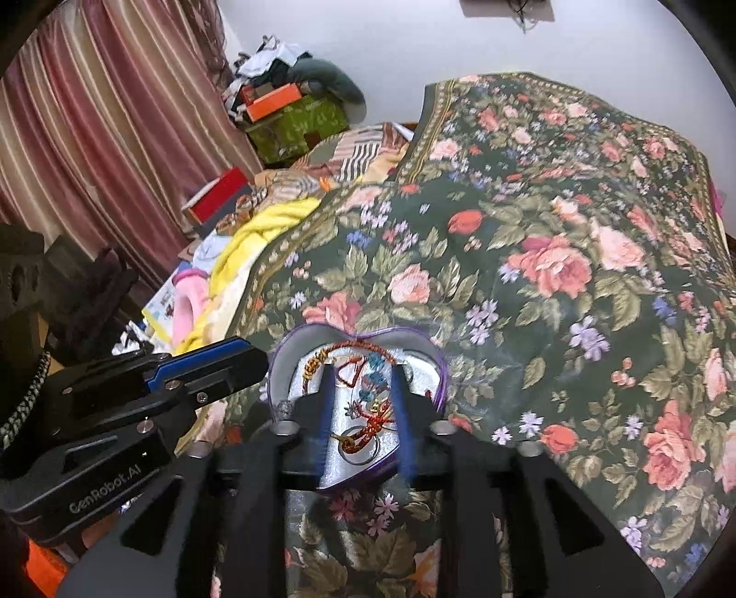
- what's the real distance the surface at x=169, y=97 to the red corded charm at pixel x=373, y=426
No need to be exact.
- 189 centimeters
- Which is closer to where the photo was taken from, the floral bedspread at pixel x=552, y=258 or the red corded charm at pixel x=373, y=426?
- the red corded charm
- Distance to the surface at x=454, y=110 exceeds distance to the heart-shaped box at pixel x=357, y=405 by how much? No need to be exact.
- 29 centimeters
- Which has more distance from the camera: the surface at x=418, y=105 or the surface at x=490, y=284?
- the surface at x=418, y=105
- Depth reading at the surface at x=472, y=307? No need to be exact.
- 18 centimeters
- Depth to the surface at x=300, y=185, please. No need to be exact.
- 77 centimeters
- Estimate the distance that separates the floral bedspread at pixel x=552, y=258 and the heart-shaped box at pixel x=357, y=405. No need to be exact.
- 16 centimeters
